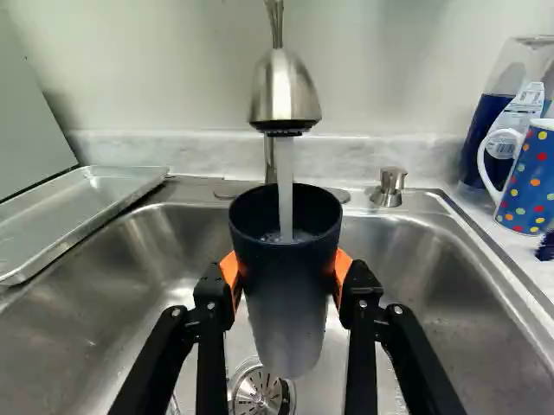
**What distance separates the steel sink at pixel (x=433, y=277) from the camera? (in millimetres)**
Its depth is about 322 millimetres.

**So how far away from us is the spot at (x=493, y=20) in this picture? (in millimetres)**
303 millimetres, roughly.

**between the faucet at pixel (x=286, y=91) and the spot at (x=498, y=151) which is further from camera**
Probably the spot at (x=498, y=151).

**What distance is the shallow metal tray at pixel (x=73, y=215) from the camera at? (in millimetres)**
400 millimetres from the camera.

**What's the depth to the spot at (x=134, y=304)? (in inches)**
It's roughly 14.7 inches from the lens.

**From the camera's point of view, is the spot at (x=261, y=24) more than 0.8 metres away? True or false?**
false

